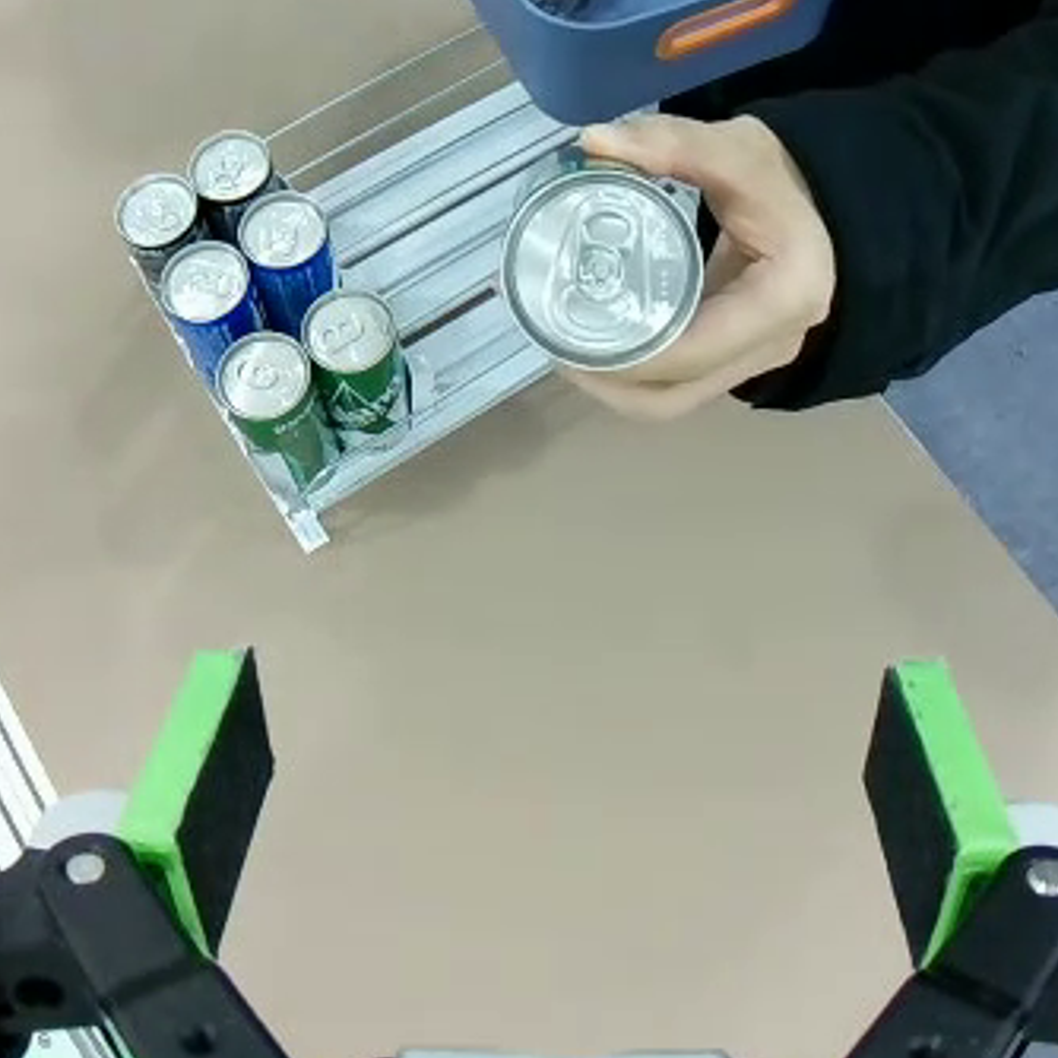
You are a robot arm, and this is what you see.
Operator: How wide must the gripper open to fit around the green can seen at (267, 388)?
1) 0.024 metres 2) 0.034 metres 3) 0.048 metres 4) 0.016 metres
Robot: 3
Operator: The green can seen at (267, 388) is how far from the camera?
1) 0.597 metres 2) 0.419 metres
Robot: 1
